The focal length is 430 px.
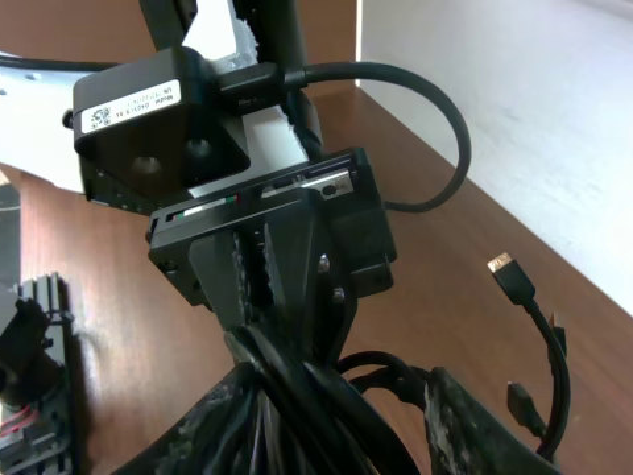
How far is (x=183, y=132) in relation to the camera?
137 millimetres

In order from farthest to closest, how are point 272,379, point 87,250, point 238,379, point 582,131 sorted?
point 87,250, point 582,131, point 272,379, point 238,379

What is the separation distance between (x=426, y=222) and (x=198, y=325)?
0.425 m

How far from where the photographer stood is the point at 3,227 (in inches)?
78.80

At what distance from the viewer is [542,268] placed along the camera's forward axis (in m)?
0.681

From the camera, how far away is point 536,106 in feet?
2.108

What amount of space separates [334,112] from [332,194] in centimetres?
93.1

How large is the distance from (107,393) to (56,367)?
7.0 cm

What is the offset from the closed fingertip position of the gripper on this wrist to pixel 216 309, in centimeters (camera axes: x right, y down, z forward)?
(-4.3, -0.8, 6.4)

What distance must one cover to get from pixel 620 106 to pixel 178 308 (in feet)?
2.215

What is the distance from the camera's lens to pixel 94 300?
68.4 centimetres

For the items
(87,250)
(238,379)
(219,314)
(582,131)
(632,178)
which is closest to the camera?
(238,379)

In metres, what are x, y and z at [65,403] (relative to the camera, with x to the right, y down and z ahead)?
(-0.305, 0.202, 0.542)

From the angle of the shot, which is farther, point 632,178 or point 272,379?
point 632,178

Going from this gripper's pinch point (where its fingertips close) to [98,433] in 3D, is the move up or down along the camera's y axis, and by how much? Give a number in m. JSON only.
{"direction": "down", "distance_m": 0.204}

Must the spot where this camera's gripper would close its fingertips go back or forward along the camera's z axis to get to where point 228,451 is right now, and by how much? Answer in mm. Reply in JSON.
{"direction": "back", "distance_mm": 25}

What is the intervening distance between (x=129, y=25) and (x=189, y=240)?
0.809m

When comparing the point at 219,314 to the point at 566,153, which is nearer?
the point at 219,314

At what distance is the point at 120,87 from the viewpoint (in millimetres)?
131

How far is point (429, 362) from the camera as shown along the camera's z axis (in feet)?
1.893

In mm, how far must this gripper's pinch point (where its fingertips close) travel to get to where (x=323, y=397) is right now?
12

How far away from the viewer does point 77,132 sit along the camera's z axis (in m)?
0.132

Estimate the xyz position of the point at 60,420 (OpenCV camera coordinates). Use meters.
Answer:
(-0.302, 0.216, 0.524)

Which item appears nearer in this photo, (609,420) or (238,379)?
(238,379)

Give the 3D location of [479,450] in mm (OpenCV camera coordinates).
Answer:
(23, 30, 59)

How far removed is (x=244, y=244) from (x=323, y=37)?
971 millimetres

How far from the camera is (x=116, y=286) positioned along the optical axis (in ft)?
2.298
